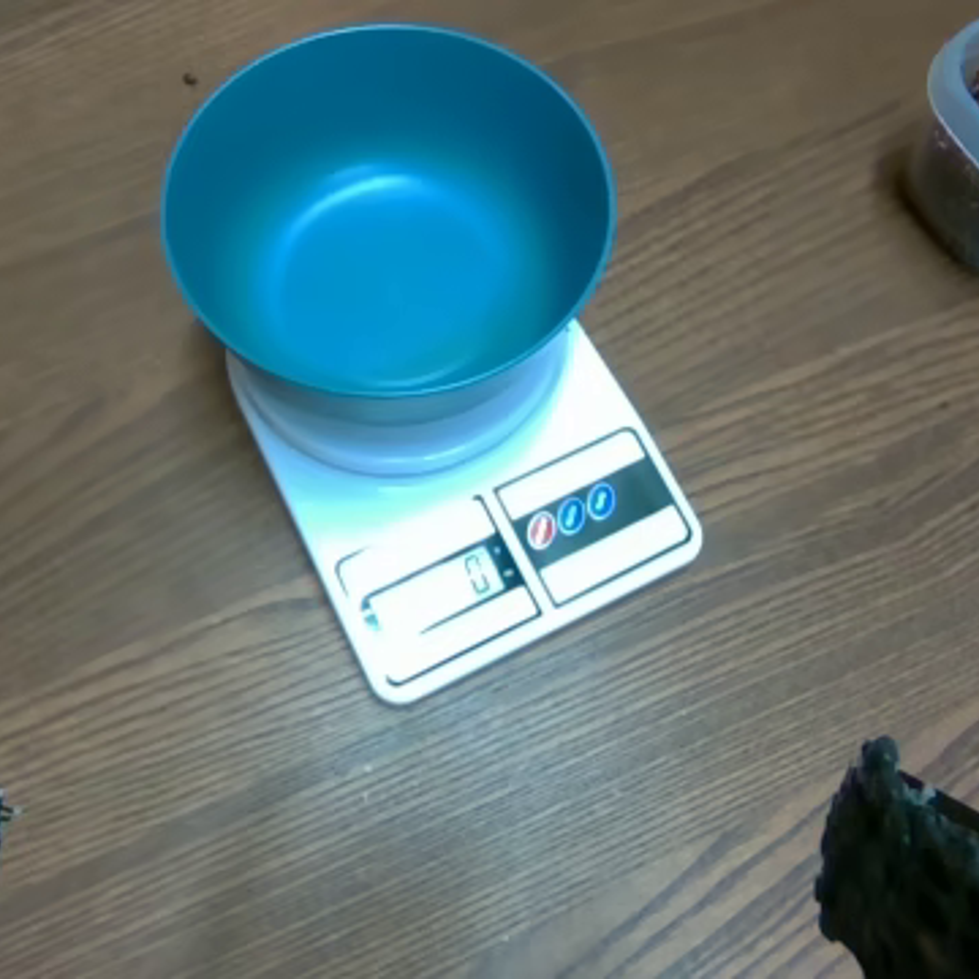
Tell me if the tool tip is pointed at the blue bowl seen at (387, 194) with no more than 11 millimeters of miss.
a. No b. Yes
a. No
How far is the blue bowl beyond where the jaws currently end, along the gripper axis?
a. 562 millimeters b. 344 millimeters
b. 344 millimeters
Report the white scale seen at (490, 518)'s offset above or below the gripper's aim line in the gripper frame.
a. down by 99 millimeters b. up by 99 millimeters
a. down by 99 millimeters
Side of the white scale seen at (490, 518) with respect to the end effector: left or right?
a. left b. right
b. right
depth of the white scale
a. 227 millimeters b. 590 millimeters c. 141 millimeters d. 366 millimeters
d. 366 millimeters
